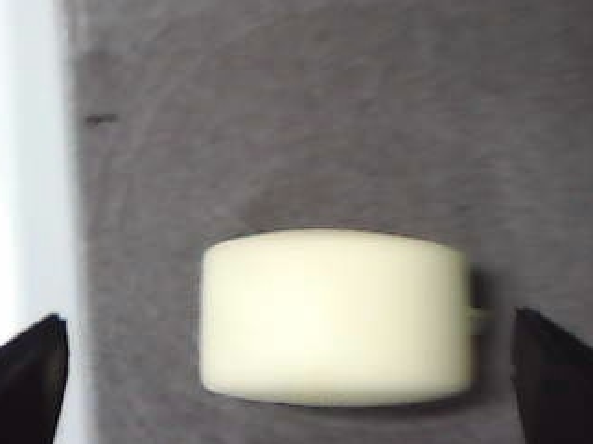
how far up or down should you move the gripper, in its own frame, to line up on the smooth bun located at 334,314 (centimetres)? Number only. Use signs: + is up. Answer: -2.2
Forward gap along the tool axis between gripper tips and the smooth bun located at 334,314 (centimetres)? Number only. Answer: 4.1
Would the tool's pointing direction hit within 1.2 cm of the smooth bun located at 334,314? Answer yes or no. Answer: No
